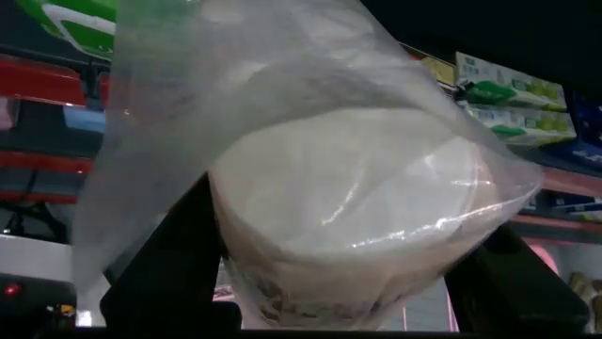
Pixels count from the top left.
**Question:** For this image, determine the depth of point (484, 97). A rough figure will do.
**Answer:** 0.42 m

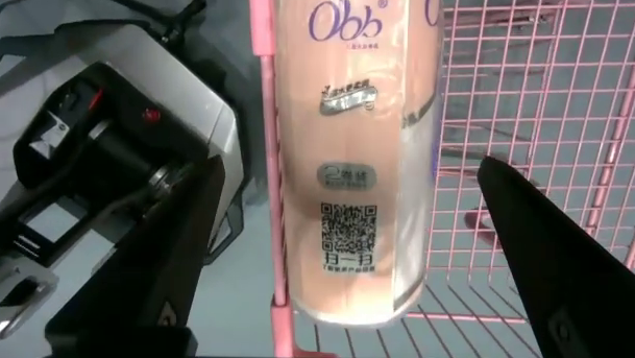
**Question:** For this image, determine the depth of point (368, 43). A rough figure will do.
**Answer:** 0.14 m

